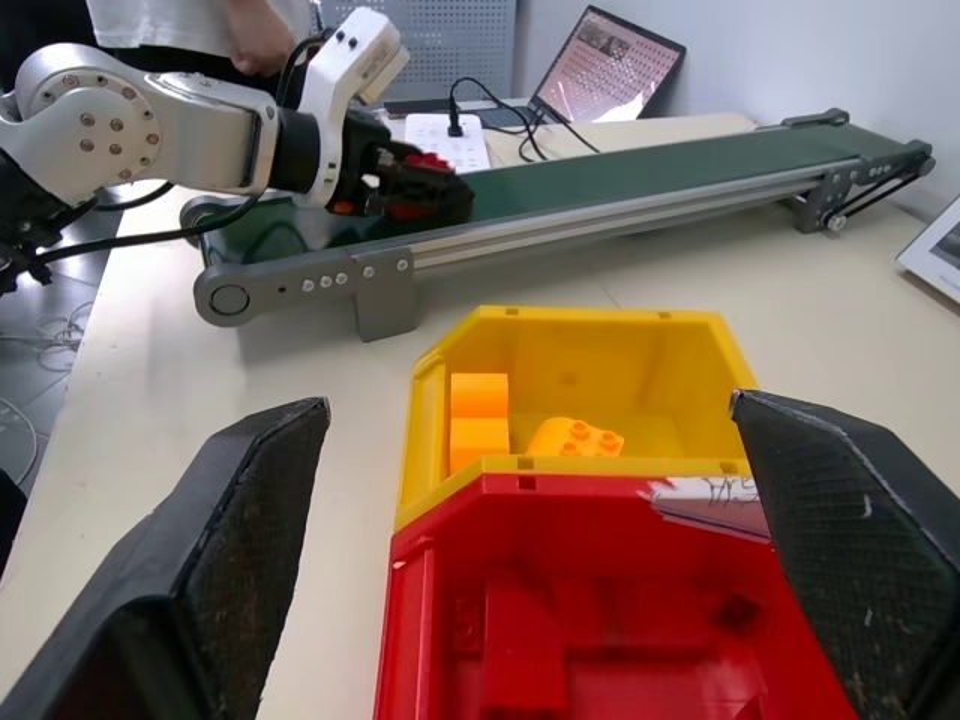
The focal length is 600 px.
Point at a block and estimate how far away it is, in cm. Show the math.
Location: (474, 435)
Opposite edges: (450, 446), (508, 444)
Size in the image = √((508 − 450)² + (446 − 444)²) = 58 px
Real size ≈ 3.0 cm
Depth = focal length × real size / size in the image = 600 × 3.0 / 58 = 31.0 cm
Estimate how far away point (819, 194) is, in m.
0.566
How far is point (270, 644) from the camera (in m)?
0.074
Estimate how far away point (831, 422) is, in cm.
7.7
